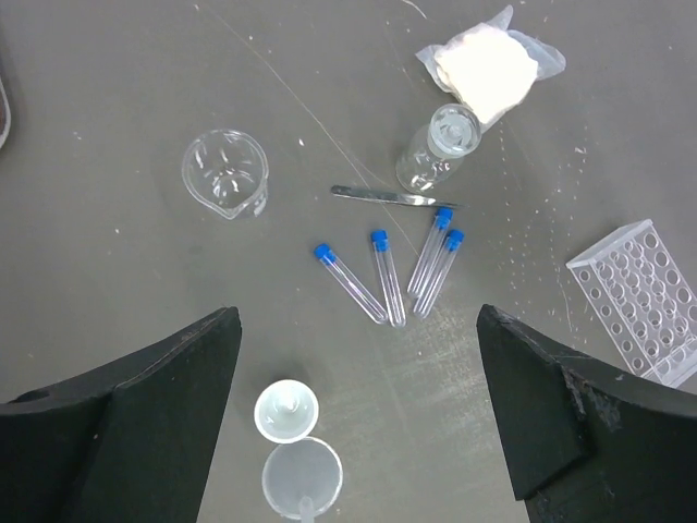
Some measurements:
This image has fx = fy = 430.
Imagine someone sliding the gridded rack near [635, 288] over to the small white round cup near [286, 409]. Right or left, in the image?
left

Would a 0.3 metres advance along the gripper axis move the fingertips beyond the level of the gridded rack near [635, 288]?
yes

